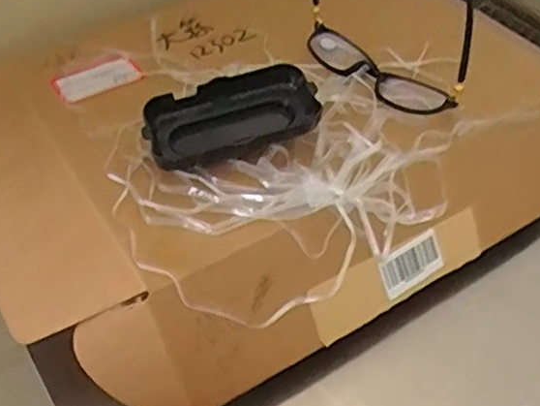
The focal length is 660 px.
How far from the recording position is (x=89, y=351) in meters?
0.38

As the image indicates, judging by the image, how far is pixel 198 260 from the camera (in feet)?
1.24

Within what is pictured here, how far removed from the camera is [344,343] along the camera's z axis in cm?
43.2

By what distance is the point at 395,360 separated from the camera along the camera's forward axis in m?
0.45

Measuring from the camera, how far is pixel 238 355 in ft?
1.28

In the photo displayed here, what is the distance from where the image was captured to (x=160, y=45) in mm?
520

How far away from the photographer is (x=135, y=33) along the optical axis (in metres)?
0.51

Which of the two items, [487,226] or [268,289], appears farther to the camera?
[487,226]

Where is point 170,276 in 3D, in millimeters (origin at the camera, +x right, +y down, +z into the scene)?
(-55, 41, 367)

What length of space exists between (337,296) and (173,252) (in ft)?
0.36

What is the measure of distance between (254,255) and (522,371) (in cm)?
19.9

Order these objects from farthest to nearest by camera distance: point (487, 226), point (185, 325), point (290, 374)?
point (487, 226) > point (290, 374) > point (185, 325)

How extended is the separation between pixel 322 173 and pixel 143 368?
0.513 ft

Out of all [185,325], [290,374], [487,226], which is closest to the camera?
[185,325]

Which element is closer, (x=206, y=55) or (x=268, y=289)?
(x=268, y=289)

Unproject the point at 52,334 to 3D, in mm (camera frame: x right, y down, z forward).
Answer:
(-123, 74, 370)

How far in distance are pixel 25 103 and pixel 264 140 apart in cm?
17.1

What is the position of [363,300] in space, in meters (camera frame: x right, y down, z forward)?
(0.060, 0.063, 0.430)

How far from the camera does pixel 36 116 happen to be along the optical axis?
443 mm

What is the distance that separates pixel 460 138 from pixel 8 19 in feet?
1.18

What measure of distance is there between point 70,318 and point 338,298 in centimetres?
16.2

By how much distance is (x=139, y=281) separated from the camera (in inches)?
14.34

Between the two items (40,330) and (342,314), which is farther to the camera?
(342,314)
